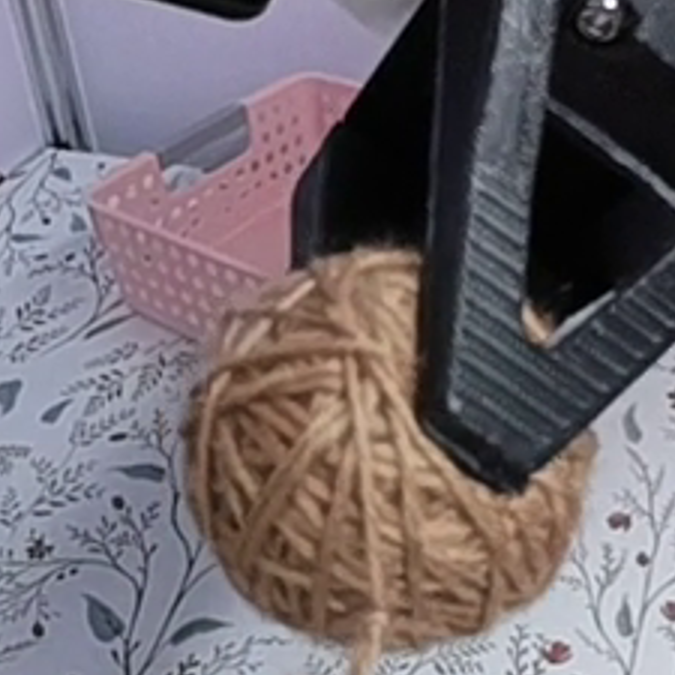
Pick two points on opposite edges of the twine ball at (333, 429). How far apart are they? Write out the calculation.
Actual size ≈ 5.1 cm
Edges: (225, 317), (508, 611)
Size in pixels = √((508 − 225)² + (611 − 317)²) = 408 px
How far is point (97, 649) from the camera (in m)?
0.434
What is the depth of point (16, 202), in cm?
78.7
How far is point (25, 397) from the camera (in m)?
0.586
